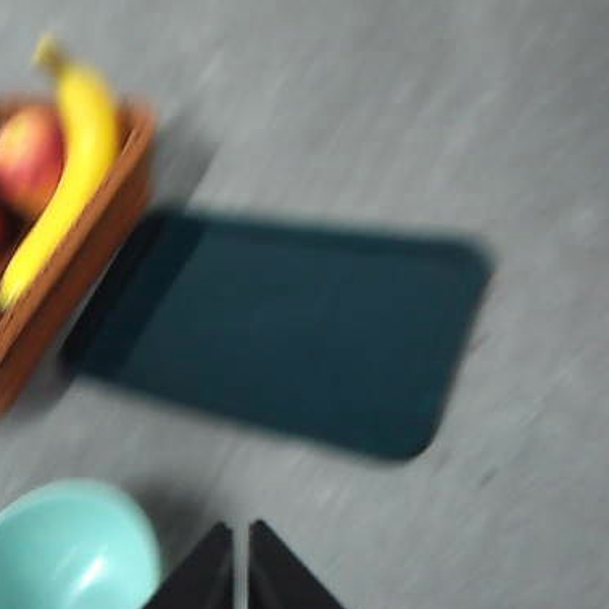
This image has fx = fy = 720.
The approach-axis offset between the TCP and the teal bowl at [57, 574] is 243 mm.
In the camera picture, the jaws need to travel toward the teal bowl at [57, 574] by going down.
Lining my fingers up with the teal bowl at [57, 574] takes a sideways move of 103 mm to the left.
